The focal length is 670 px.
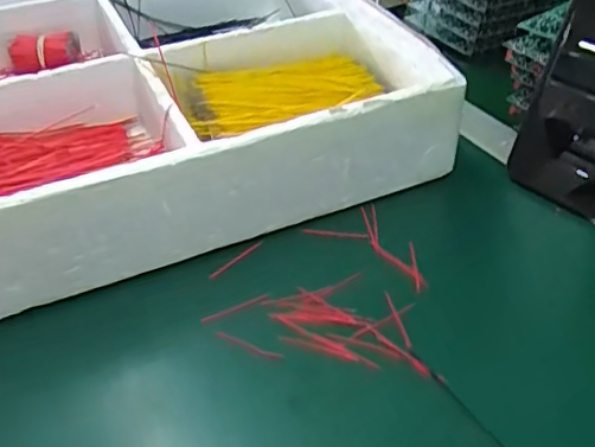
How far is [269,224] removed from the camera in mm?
443

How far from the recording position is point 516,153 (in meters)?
0.48

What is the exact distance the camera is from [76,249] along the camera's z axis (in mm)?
392

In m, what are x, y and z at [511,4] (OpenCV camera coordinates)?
(0.205, -0.210, 0.635)

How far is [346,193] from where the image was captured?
456 millimetres

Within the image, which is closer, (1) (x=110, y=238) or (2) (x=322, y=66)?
(1) (x=110, y=238)

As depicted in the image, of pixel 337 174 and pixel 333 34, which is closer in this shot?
pixel 337 174

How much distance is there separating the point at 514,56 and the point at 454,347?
8.84 inches

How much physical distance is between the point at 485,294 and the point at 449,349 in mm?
46

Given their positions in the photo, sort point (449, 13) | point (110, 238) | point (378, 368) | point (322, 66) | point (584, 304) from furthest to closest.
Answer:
point (449, 13) → point (322, 66) → point (584, 304) → point (110, 238) → point (378, 368)

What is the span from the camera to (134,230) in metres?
0.40

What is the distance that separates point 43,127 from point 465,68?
1.332ft

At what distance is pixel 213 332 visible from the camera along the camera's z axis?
383 millimetres

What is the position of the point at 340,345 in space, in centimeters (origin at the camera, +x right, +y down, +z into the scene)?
(2.4, 6.9, 37.4)

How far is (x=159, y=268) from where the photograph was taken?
429mm

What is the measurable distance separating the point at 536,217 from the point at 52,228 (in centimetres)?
31.7

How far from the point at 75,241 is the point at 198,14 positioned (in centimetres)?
34.9

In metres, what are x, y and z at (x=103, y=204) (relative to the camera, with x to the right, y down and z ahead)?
(-0.108, -0.011, 0.379)

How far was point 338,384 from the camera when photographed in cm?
35.7

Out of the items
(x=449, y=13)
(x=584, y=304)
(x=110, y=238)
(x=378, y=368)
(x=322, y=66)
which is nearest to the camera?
(x=378, y=368)

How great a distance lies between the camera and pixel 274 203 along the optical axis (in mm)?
433

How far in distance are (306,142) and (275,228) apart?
0.07 metres

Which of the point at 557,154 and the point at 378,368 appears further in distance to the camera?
the point at 557,154
